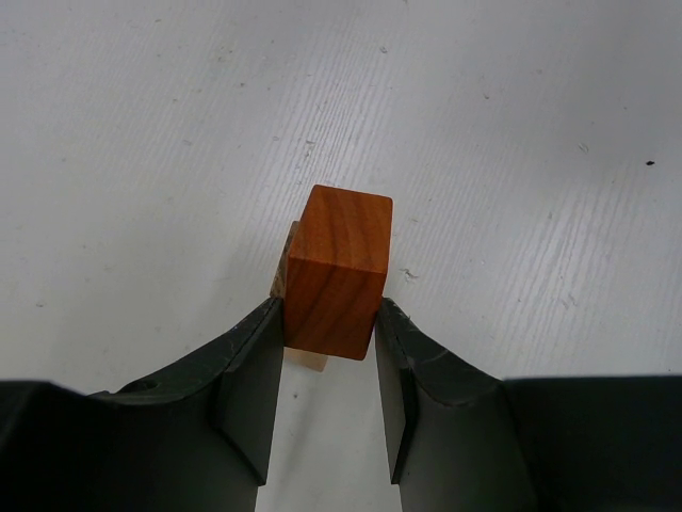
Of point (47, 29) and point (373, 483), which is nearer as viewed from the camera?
point (373, 483)

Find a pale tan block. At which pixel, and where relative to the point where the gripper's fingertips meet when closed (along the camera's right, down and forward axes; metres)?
(306,363), offset (-0.014, 0.037, 0.070)

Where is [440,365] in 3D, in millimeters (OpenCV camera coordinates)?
(20, 21, 85)

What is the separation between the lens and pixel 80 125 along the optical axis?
232 mm

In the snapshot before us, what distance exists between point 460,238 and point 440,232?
0.011 m

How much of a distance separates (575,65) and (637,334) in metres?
0.151

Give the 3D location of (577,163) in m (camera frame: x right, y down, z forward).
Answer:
(0.128, -0.054, 0.227)

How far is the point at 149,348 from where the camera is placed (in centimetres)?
22.2

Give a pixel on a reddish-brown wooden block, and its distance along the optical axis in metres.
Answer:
[336, 272], 0.124 metres

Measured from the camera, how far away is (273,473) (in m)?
0.215

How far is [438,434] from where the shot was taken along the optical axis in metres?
0.049

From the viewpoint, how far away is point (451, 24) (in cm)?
23.5

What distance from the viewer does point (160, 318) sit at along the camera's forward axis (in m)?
0.223

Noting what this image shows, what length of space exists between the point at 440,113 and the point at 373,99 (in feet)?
0.125

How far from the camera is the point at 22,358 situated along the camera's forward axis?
22.2 centimetres

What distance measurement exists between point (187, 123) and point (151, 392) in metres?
0.199

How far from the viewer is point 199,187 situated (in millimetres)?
229
